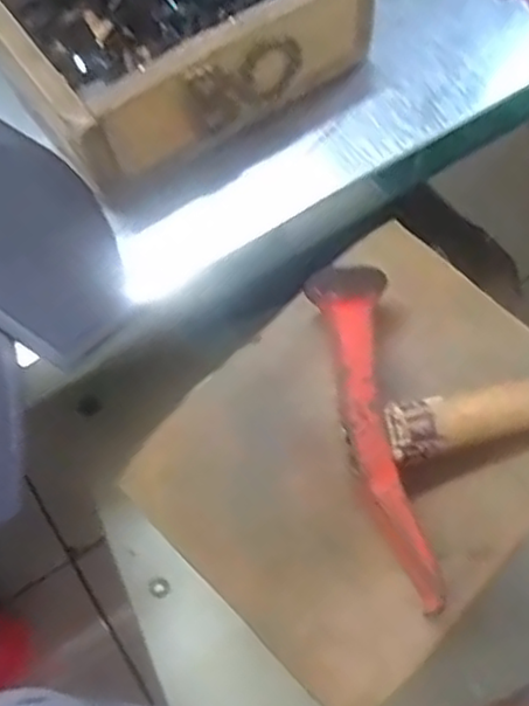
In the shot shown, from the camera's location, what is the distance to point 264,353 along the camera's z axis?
0.361 meters

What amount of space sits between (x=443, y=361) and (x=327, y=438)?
66 mm

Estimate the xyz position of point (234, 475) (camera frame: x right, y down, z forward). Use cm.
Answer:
(-1.3, 5.3, 32.9)

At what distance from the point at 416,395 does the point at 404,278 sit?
0.057 metres

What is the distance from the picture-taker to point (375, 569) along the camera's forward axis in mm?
316

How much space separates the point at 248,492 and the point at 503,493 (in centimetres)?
11.1

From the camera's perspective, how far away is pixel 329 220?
487 millimetres

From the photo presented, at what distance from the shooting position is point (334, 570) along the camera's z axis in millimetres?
315

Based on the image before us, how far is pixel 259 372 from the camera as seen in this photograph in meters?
0.356

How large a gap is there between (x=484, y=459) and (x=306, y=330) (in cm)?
10.2

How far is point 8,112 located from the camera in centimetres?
47.3

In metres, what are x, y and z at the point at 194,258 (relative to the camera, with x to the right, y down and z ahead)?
(-0.039, -0.053, 0.459)

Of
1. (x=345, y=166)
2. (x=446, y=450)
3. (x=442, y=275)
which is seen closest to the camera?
(x=446, y=450)

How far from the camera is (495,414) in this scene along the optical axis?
321 mm

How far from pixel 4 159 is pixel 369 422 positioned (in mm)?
257

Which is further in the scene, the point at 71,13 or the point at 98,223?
the point at 71,13

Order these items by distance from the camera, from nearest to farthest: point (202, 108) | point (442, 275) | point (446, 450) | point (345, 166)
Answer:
point (446, 450)
point (442, 275)
point (202, 108)
point (345, 166)

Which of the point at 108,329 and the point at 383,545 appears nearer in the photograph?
the point at 383,545

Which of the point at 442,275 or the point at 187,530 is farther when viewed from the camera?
the point at 442,275

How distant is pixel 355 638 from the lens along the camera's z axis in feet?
1.002

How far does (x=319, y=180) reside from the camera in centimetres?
46.3

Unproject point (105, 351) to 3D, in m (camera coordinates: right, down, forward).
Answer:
(-0.082, 0.000, 0.415)

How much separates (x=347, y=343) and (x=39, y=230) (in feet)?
0.627
